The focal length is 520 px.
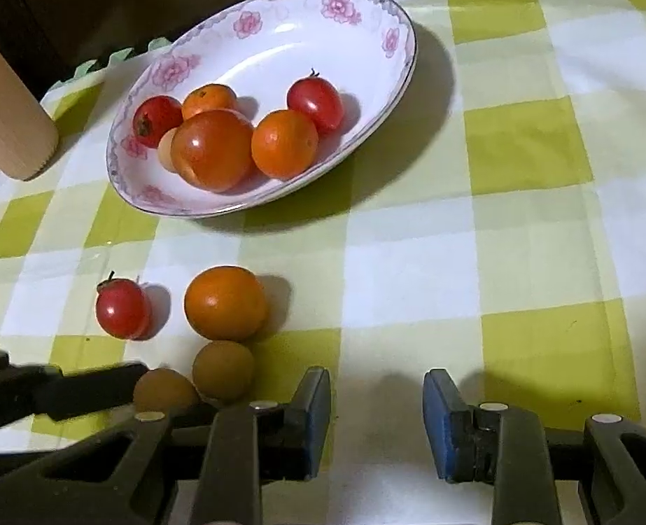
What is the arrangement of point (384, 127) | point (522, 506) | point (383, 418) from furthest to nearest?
point (384, 127) → point (383, 418) → point (522, 506)

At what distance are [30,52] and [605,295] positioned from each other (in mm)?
523

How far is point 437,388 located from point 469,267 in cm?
9.8

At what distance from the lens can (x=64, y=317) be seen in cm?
27.2

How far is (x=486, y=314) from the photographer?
0.194 metres

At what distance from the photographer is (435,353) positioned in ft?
0.635

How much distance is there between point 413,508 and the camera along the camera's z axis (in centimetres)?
16.6

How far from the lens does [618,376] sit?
16.2 centimetres

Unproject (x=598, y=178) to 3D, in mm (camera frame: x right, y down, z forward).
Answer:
(120, -37, 204)

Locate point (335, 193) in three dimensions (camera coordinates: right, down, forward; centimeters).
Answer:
(0.6, -3.3, 25.3)

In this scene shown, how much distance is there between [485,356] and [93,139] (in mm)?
317

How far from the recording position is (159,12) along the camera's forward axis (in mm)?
383

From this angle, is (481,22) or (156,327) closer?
(156,327)

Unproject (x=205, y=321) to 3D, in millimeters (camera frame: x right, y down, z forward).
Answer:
(-49, 24, 212)

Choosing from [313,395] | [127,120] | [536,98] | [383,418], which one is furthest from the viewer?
[127,120]

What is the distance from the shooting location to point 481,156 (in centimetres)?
23.4

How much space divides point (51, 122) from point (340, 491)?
346 millimetres

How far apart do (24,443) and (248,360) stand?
0.477ft

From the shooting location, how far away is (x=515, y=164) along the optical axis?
22.4 cm

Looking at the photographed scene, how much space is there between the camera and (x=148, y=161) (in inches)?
11.42

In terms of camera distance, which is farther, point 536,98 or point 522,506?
point 536,98

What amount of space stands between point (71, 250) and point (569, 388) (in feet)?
0.932

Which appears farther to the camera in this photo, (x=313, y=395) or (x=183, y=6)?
(x=183, y=6)
